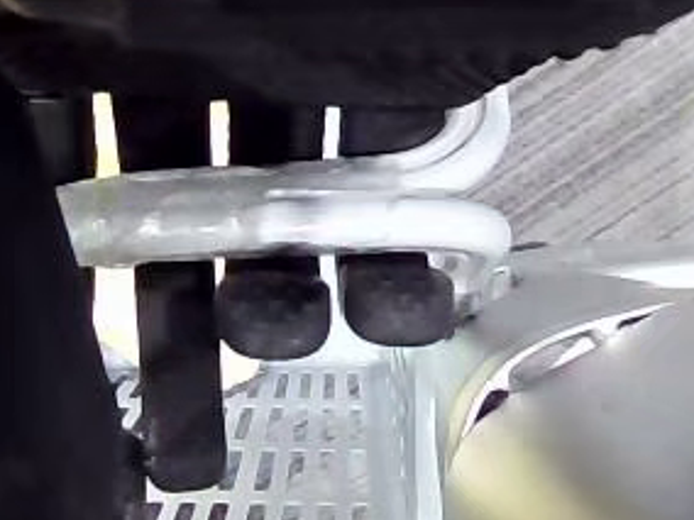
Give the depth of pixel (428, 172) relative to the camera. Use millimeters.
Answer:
98 millimeters
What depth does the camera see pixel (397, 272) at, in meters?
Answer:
0.103 meters
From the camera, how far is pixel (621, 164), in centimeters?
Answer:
65.0 centimeters
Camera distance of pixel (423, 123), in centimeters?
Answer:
10.0 centimeters
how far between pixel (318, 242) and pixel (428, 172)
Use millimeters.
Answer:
17 millimeters
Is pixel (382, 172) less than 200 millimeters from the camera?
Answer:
yep
